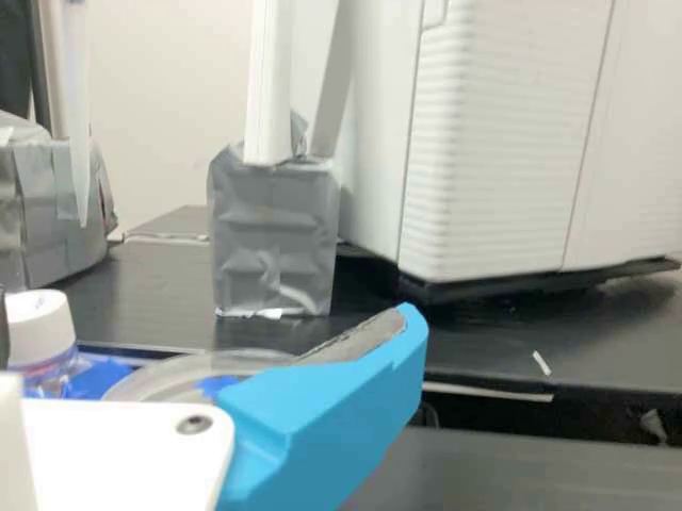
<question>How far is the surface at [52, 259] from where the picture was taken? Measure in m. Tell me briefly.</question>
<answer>The surface at [52, 259] sits 0.390 m from the camera.</answer>
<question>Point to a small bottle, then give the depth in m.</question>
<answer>[46, 374], 0.238 m</answer>
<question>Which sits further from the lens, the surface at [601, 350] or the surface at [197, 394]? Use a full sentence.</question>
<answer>Of the two, the surface at [197, 394] and the surface at [601, 350], the farther is the surface at [601, 350].</answer>
